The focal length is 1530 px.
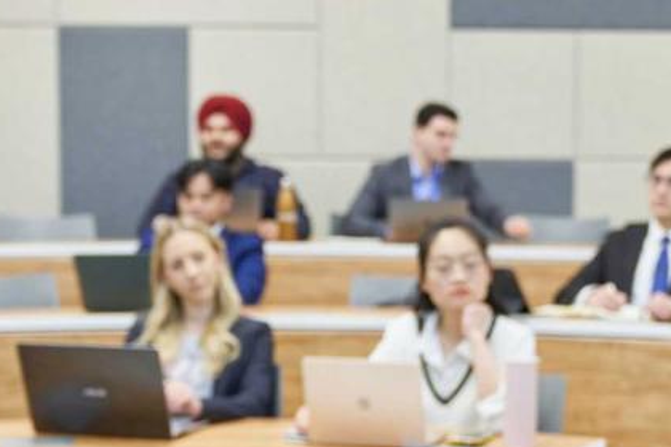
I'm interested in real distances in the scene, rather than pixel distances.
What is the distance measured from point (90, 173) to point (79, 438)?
182 inches

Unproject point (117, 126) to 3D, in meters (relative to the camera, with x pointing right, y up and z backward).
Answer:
(-1.11, 0.49, -7.88)

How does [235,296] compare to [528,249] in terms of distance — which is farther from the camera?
[528,249]

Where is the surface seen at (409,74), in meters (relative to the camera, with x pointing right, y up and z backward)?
(0.38, 0.76, -7.93)

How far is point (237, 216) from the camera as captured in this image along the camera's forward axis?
553 centimetres

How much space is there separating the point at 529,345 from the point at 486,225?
294 cm

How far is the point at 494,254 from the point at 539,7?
7.73ft

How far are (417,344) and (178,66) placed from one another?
4.34 m

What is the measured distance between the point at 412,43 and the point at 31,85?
76.6 inches

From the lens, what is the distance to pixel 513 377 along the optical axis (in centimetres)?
318

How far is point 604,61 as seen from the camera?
7.96m

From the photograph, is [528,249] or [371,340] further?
[528,249]

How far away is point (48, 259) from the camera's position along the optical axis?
607cm

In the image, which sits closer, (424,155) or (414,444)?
(414,444)

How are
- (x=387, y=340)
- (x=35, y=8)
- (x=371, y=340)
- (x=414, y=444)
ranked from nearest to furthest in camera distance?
(x=414, y=444)
(x=387, y=340)
(x=371, y=340)
(x=35, y=8)

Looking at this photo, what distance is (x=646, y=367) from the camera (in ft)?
14.6

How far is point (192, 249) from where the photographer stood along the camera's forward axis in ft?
12.6

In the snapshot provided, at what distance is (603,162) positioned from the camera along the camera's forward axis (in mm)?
7997

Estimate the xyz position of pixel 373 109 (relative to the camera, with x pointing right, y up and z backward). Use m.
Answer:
(0.19, 0.58, -7.94)

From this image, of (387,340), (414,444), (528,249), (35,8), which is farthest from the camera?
(35,8)

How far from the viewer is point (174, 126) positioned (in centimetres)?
789

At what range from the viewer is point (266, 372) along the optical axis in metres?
3.84

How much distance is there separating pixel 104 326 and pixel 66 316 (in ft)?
0.56
